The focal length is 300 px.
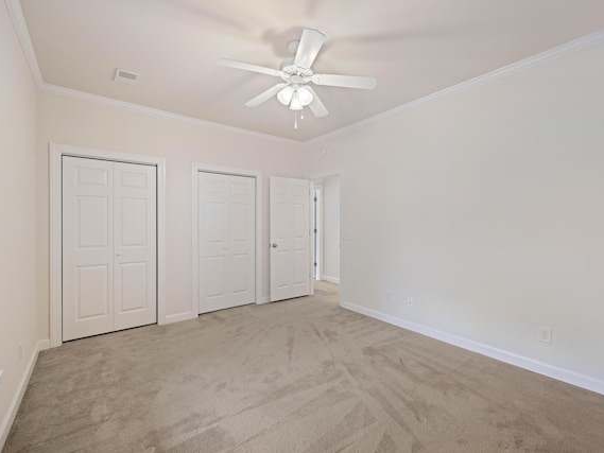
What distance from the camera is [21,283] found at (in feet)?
7.37

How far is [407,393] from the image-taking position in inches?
87.1

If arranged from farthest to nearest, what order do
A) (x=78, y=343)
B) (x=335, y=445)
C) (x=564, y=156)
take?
(x=78, y=343), (x=564, y=156), (x=335, y=445)

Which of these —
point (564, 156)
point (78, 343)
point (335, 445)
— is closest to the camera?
point (335, 445)

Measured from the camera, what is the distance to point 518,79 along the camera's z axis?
2637 mm

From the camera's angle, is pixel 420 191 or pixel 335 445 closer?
pixel 335 445

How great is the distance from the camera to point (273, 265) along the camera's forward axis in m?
4.74

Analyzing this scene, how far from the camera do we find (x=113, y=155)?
11.0 ft

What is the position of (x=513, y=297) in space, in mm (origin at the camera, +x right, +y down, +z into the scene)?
(1918, 645, 2692)

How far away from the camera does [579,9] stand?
1.94 meters

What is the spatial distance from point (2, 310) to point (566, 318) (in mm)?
3960

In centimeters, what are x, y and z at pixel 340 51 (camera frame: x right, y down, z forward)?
(31, -143, 242)

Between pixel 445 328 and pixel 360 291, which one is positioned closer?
pixel 445 328

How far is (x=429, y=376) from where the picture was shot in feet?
8.09

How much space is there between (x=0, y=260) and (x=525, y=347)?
154 inches

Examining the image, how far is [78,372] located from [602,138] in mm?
4577

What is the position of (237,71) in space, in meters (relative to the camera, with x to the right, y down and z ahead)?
(-0.60, -1.44, 2.74)

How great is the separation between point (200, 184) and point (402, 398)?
3419mm

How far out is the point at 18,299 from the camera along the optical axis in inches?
83.8

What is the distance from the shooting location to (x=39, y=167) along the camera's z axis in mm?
2970

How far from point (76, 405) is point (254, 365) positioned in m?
1.28

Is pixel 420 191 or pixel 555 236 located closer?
pixel 555 236

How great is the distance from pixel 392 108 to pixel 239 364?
130 inches
